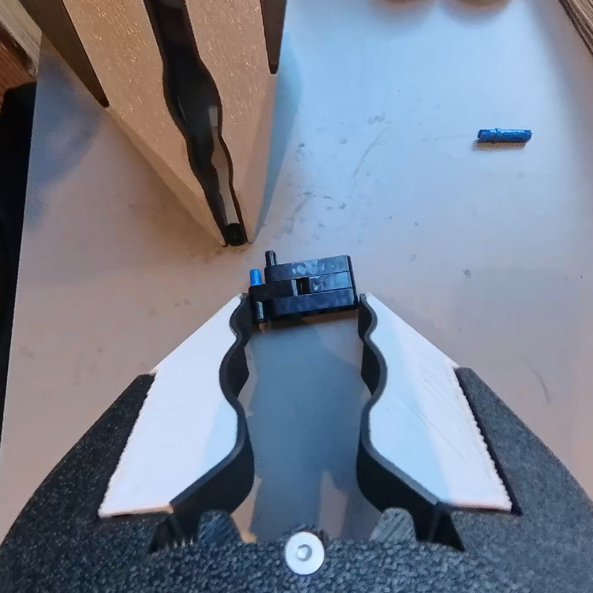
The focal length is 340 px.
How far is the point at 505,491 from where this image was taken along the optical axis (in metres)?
0.059

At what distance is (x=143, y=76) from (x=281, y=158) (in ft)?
0.230

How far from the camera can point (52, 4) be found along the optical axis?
12.4 centimetres

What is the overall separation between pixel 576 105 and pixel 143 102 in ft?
0.662

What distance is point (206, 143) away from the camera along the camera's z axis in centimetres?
19.1

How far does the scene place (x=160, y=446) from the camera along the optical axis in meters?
0.070

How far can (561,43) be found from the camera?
0.632 ft

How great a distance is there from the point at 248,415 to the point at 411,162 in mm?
143

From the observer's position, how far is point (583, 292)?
0.147 metres

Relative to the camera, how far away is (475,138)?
0.584 feet

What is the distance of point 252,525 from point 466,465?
99 mm

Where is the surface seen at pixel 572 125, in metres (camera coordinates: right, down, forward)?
(0.136, -0.082, 0.175)

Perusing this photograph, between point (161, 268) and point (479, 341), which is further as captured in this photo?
point (161, 268)

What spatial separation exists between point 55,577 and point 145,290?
13.0cm

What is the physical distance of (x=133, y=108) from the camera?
0.136 metres

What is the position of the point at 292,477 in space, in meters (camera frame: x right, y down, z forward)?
(-0.001, 0.074, 0.131)

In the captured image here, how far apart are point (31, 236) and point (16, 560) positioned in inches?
6.80

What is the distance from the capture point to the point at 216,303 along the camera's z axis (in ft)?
0.527

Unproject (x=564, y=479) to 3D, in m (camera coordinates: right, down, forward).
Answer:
(0.052, 0.036, 0.061)
